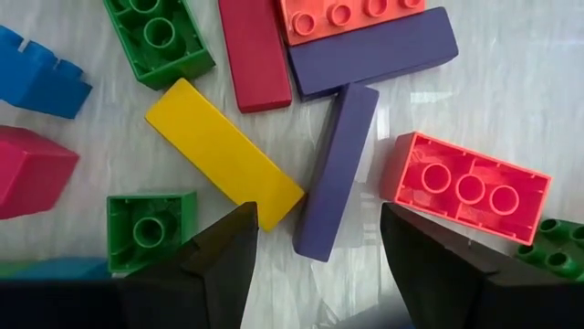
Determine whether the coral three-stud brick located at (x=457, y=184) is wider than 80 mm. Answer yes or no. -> No
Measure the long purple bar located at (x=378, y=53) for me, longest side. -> 77 mm
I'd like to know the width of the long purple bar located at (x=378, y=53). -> 24 mm
